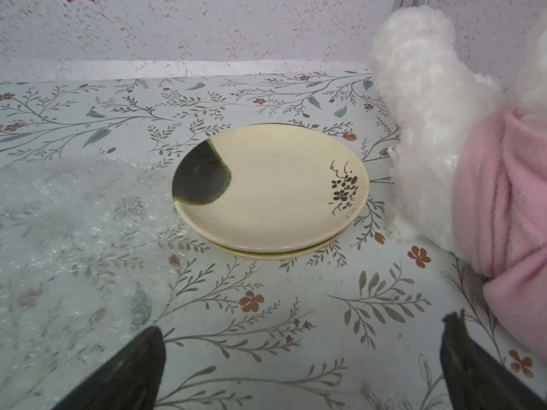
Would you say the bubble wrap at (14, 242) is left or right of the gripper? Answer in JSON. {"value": "left"}
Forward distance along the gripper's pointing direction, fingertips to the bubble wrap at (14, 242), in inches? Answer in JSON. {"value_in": 4}
